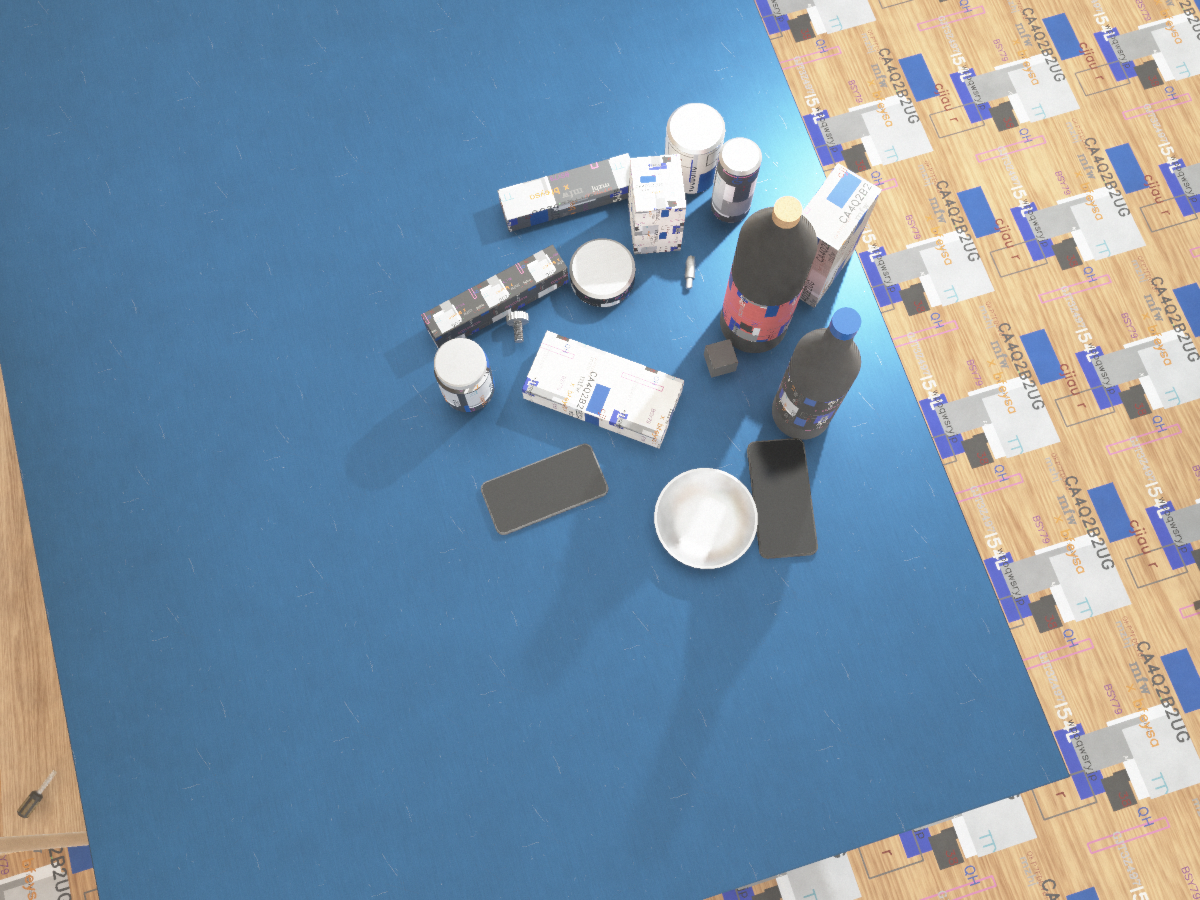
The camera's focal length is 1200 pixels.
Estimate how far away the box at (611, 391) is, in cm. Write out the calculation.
Real span ≈ 18.5 cm
Edge pixels: (533, 363), (672, 414)
Span in the image = sqrt((672 - 533)^2 + (414 - 363)^2) = 148 px
Distance = focal length * real span / span in the image = 1200 * 18.5 / 148 = 150.0 cm
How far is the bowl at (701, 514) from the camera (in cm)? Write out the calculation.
Real span ≈ 12.4 cm
Edge pixels: (669, 482), (741, 554)
Span in the image = sqrt((741 - 669)^2 + (554 - 482)^2) = 102 px
Distance = focal length * real span / span in the image = 1200 * 12.4 / 102 = 145.9 cm
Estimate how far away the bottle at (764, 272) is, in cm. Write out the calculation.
Real span ≈ 8.3 cm
Edge pixels: (733, 262), (803, 285)
Span in the image = sqrt((803 - 733)^2 + (285 - 262)^2) = 74 px
Distance = focal length * real span / span in the image = 1200 * 8.3 / 74 = 134.6 cm
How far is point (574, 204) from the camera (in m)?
1.580
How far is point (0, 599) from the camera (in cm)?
208.9
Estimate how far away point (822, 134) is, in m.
2.344
